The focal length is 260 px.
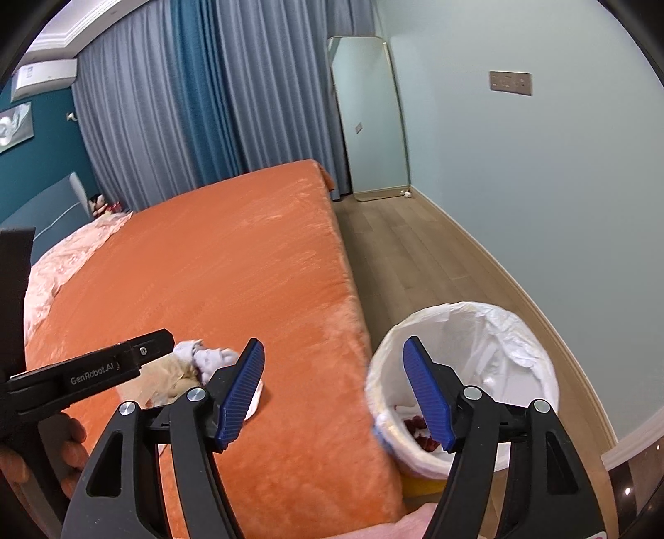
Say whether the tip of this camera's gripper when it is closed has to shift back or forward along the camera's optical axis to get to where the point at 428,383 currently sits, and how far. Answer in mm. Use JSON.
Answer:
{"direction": "back", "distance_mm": 43}

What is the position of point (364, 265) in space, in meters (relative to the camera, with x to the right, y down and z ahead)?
(0.167, -0.072, 1.342)

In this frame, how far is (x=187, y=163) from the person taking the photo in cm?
171.6

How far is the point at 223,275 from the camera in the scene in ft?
1.905

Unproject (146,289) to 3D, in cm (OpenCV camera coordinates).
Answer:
(-53.9, 2.9, 60.4)

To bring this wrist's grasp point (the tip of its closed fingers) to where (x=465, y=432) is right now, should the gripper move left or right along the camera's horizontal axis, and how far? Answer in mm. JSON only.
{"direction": "right", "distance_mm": 39}

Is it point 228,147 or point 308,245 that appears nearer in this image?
point 308,245

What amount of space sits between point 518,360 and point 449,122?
1.383 metres

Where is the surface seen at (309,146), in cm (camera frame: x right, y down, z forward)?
(-18.3, -102.7, 181.1)

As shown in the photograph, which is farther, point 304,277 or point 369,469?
point 304,277

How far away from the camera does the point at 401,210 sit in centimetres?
182.1

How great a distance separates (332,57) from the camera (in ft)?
4.720

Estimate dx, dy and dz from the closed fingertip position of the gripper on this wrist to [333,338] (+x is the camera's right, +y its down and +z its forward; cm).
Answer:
(0.0, 5.5, 26.4)

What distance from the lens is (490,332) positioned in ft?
1.095

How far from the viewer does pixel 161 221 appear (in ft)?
3.573

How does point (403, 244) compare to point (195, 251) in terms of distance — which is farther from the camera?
point (403, 244)

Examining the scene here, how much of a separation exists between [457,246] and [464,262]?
15.7 cm

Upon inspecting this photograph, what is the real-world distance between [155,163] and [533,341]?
8.277 ft

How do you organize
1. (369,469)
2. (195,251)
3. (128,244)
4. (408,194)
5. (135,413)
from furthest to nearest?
(408,194) > (128,244) > (195,251) > (369,469) > (135,413)

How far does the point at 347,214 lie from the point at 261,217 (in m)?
1.137

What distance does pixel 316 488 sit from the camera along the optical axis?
213 mm

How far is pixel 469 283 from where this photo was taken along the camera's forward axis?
1.117 metres

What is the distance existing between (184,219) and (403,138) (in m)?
1.745

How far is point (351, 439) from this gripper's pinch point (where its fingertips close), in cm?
20.2

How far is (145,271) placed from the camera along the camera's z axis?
27.28 inches

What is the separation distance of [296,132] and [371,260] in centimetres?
119.4

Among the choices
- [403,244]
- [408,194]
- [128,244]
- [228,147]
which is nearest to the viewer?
[128,244]
